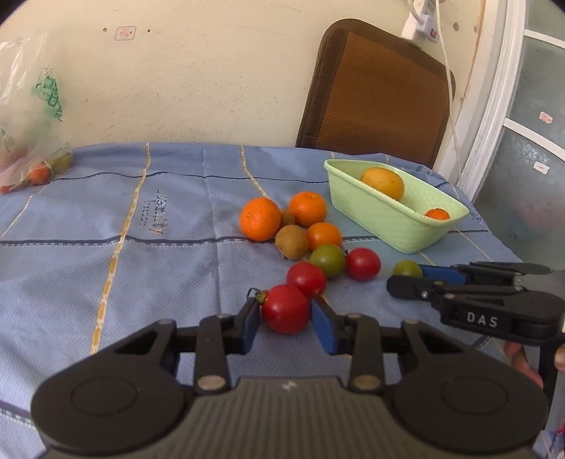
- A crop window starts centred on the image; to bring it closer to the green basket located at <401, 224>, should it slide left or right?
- right
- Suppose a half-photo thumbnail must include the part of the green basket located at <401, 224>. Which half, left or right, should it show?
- right
